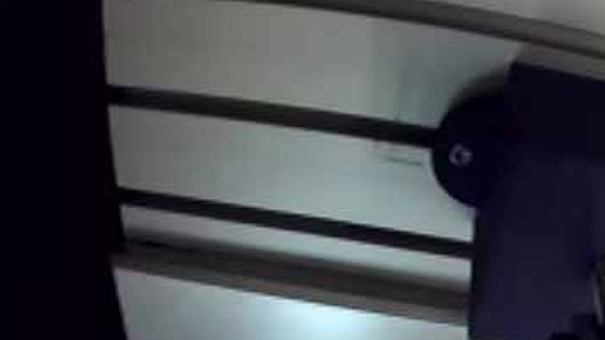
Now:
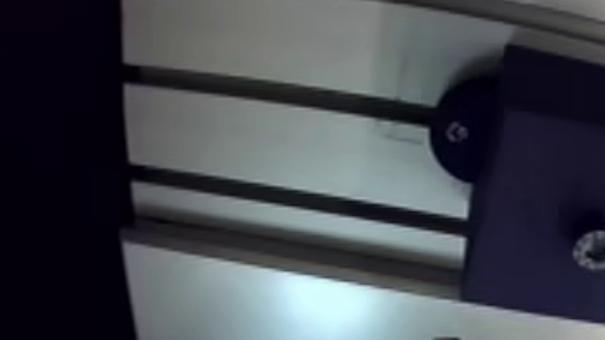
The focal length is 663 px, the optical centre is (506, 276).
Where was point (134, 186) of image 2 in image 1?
[124, 210]
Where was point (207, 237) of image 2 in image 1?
[200, 262]
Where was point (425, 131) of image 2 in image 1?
[426, 153]
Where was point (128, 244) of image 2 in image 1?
[119, 270]
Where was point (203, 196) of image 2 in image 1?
[196, 220]
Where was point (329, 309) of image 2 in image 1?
[329, 335]
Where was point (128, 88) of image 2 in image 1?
[113, 109]
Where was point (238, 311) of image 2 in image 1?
[235, 336]
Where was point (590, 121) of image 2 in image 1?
[604, 155]
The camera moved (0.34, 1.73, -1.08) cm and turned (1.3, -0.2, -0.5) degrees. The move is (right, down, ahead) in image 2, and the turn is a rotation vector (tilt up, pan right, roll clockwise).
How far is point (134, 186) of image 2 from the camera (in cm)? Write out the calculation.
Match in image 1: (124, 210)
Lens distortion: too large to triangulate
Depth by eye ≈ 27.8 cm
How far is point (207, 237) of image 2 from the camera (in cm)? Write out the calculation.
Match in image 1: (200, 262)
Lens distortion: too large to triangulate
Depth by eye ≈ 29.1 cm
